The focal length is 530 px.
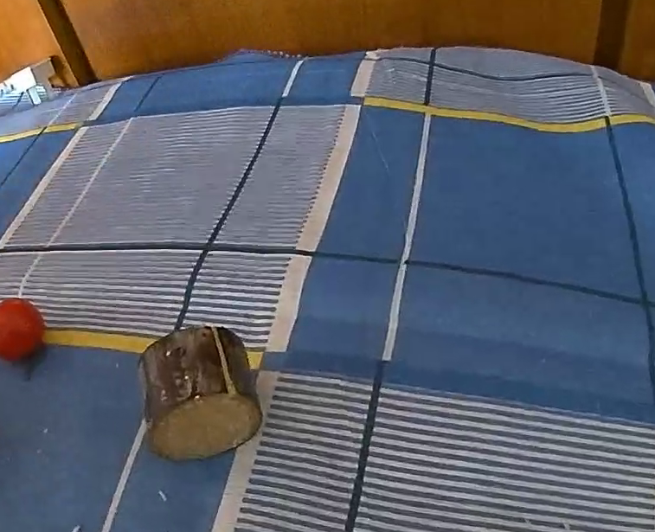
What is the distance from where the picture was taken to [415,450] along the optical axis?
0.490 feet

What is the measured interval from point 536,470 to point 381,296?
80mm

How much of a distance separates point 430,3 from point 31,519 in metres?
0.341

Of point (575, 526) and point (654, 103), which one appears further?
point (654, 103)

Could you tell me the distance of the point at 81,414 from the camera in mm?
173

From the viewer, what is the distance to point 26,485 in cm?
15.7

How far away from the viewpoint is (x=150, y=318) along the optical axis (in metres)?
0.197

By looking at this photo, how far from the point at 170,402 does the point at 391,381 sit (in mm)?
69

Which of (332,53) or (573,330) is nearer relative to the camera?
(573,330)

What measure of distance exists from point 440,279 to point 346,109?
0.398 feet

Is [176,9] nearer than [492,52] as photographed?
No

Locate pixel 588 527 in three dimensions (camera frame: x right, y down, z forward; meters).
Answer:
(0.077, 0.071, 0.126)

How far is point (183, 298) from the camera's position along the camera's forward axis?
0.201 m

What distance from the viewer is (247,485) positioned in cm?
14.8

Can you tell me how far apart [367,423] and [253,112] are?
0.187 metres

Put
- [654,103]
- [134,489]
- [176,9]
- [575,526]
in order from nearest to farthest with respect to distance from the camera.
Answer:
[575,526], [134,489], [654,103], [176,9]

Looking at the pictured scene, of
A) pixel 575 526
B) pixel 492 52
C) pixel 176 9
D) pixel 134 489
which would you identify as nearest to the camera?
pixel 575 526

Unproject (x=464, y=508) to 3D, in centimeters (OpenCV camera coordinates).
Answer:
(3.9, 6.7, 13.6)

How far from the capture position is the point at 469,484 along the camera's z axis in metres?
0.140

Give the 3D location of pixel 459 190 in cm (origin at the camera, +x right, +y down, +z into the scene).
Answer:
(5.5, -3.4, 22.1)

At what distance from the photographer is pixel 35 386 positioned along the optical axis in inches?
7.28

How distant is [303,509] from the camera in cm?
14.1

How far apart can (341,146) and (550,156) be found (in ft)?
0.319
